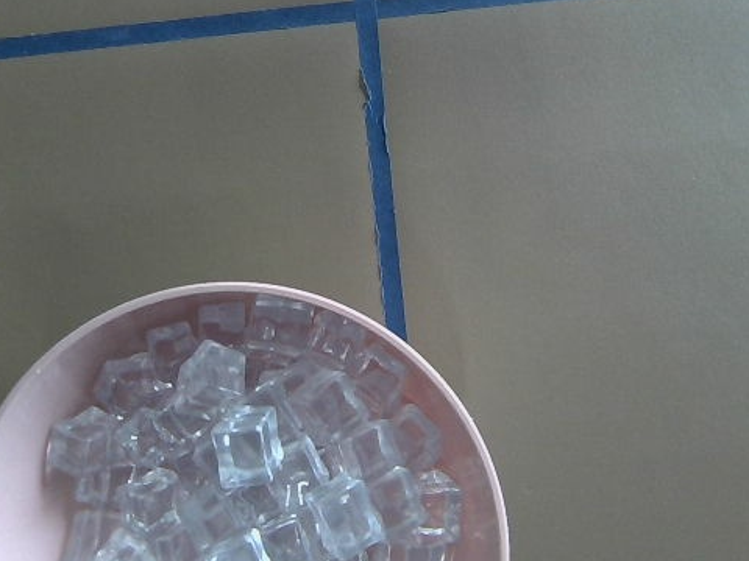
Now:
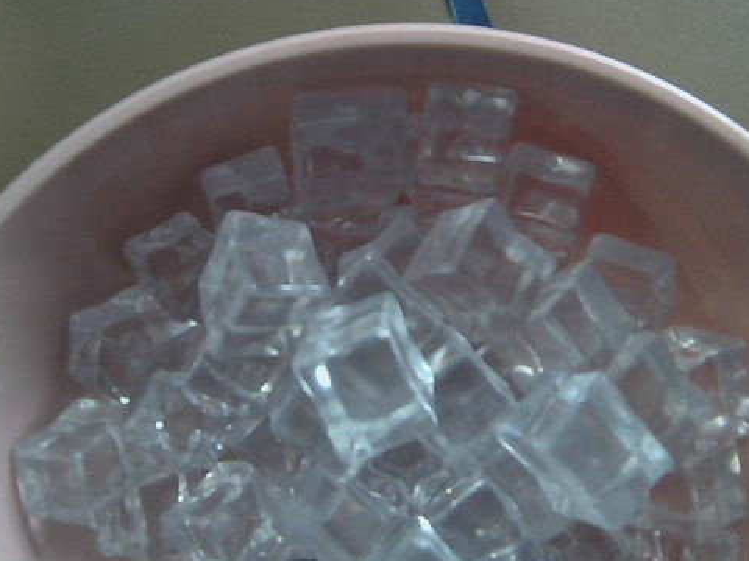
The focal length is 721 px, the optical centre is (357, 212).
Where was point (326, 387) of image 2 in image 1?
[226, 445]
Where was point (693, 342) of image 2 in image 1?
[441, 482]
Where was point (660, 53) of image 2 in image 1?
[495, 303]
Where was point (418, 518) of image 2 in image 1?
[253, 528]
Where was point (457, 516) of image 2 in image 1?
[276, 535]
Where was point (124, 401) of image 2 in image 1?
[119, 418]
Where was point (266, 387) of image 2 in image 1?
[198, 433]
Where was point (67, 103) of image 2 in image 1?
[138, 225]
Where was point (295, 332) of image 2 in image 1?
[222, 410]
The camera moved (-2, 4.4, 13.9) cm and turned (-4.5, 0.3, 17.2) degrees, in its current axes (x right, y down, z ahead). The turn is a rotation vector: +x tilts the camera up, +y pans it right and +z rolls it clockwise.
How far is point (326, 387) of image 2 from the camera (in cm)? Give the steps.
Same point in image 1: (226, 445)
Lens distortion: small
Without the rotation = (226, 445) rotated by (4.5, -0.3, -17.2) degrees = (290, 413)
Shift in x = 290 - 326 = -36 px
Pixels from centre = 290 - 357 = -67 px
Depth = (focal length · move right - pixels from centre · move ahead) / shift = (721 · (-2) - (-67) · 13.9) / (-36) = (-1442 - (-931.3)) / (-36) = -510.7 / (-36) = 14.2 cm
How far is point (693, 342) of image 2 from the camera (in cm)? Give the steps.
Same point in image 1: (441, 482)
Lens distortion: small
Without the rotation = (441, 482) rotated by (4.5, -0.3, -17.2) degrees = (501, 385)
Shift in x = 501 - 693 = -192 px
Pixels from centre = 501 - 357 = 144 px
Depth = (focal length · move right - pixels from centre · move ahead) / shift = (721 · (-2) - 144 · 13.9) / (-192) = (-1442 - 2001.6) / (-192) = -3443.6 / (-192) = 17.9 cm
